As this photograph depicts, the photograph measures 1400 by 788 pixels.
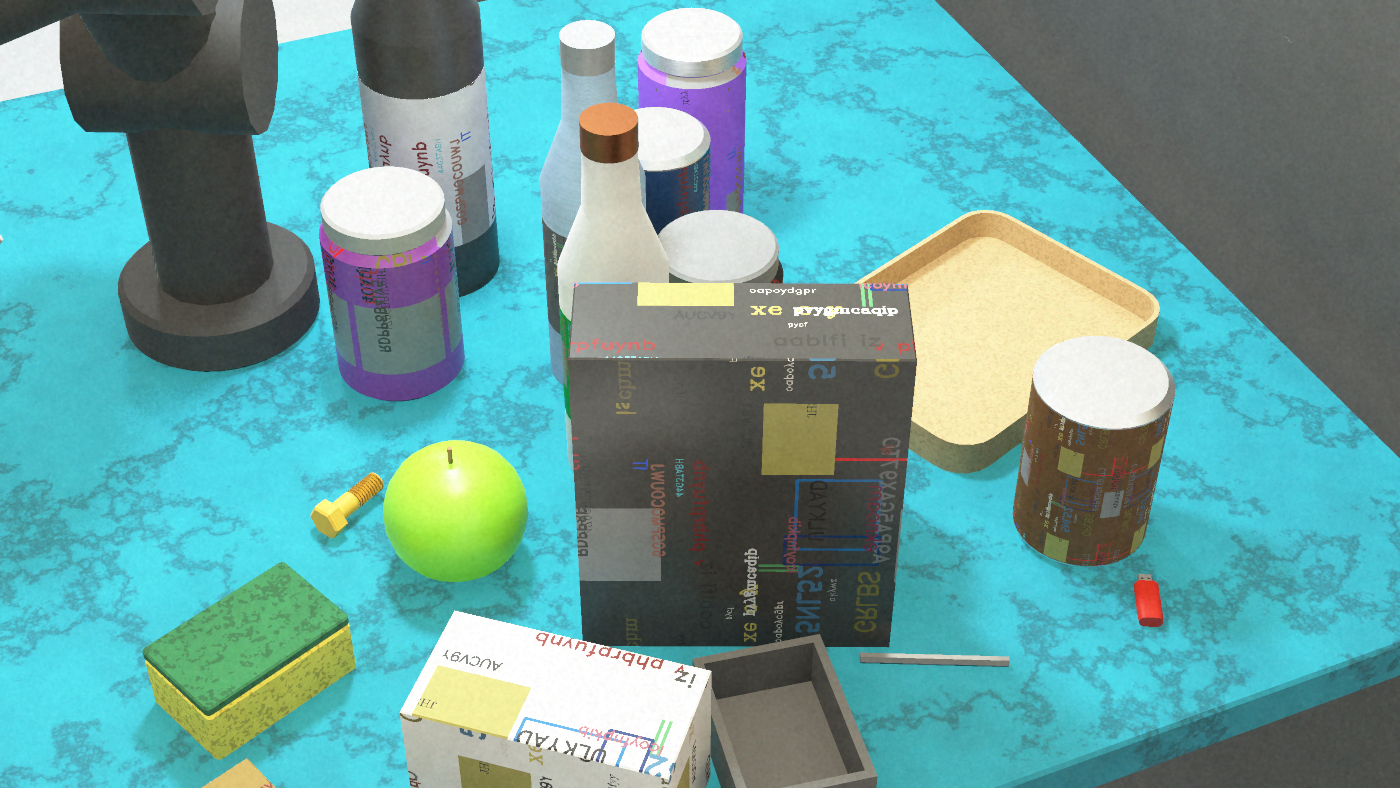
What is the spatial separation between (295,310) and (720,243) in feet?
0.900

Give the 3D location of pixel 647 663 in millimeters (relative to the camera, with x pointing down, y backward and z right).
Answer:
(126, -935, -25)

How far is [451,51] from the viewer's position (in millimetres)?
1159

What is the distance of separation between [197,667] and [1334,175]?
2.409 ft

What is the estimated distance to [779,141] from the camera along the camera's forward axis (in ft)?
4.615

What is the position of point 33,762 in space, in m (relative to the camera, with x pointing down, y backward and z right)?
(0.183, -0.991, -0.331)

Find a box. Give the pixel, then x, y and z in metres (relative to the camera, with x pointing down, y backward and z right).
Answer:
(739, 460), at (0.032, -0.961, 0.019)

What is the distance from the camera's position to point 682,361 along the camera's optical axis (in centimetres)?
92.0

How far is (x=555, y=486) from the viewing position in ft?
3.744

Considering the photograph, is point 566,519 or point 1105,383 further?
point 566,519

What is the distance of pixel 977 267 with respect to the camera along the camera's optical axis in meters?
1.292

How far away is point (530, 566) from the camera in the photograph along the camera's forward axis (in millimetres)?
1093

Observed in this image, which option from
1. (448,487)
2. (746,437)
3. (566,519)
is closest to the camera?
(746,437)

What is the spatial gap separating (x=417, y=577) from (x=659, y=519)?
17.1 cm

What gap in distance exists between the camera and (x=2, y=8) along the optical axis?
976 millimetres

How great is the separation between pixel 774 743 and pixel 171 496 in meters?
0.382

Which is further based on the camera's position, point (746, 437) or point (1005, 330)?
point (1005, 330)

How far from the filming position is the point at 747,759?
38.96 inches
